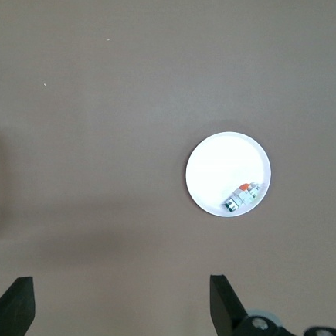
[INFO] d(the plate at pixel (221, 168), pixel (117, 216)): 255 mm.
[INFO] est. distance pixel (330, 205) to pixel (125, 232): 467 mm.
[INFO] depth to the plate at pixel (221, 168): 671 mm.
